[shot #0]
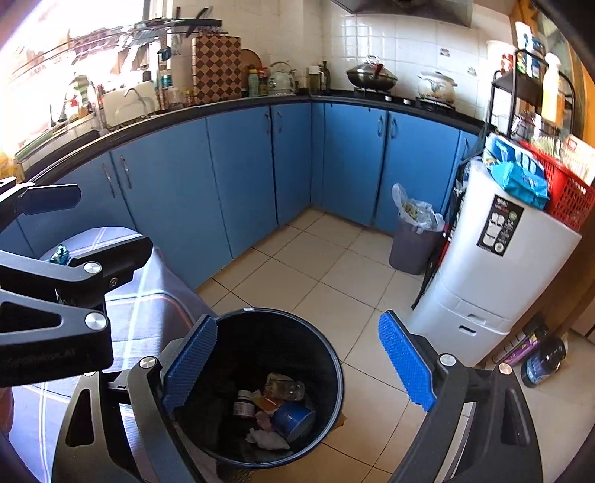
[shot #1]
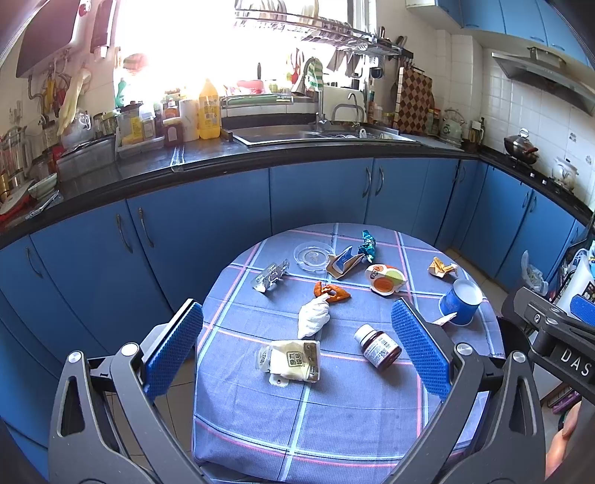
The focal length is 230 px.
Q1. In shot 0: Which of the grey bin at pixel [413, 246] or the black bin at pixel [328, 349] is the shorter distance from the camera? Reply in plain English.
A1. The nearer to the camera, of the grey bin at pixel [413, 246] and the black bin at pixel [328, 349], is the black bin.

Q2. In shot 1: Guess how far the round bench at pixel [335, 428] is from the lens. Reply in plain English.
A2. The camera sees the round bench at pixel [335, 428] at a depth of 21.0 centimeters.

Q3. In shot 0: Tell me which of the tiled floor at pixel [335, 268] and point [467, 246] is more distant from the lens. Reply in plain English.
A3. Comparing the tiled floor at pixel [335, 268] with point [467, 246], the object at greater depth is the tiled floor at pixel [335, 268].

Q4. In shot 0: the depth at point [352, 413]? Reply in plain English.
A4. The photo places point [352, 413] at a depth of 60.7 centimeters.

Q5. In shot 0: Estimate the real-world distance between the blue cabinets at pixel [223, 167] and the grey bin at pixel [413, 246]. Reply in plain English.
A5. In the real scene, the blue cabinets at pixel [223, 167] and the grey bin at pixel [413, 246] are separated by 92.4 centimeters, point to point.

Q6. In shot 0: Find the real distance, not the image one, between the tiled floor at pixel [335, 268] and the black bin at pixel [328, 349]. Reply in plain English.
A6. The segment joining the tiled floor at pixel [335, 268] and the black bin at pixel [328, 349] has a length of 89.9 centimeters.

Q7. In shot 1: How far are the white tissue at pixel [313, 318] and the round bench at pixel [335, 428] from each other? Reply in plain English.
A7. Measured point to point, the white tissue at pixel [313, 318] and the round bench at pixel [335, 428] are 17.0 centimeters apart.

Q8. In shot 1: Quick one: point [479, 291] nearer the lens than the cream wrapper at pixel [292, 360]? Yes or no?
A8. no

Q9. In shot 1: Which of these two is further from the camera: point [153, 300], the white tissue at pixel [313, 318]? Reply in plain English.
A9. Looking at point [153, 300] and the white tissue at pixel [313, 318], the one further back is point [153, 300].

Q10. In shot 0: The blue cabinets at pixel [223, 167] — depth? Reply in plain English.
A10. The camera sees the blue cabinets at pixel [223, 167] at a depth of 86.3 centimeters.

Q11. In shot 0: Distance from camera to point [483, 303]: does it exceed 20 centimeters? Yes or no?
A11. yes

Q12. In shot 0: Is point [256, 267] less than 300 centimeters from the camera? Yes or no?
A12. yes

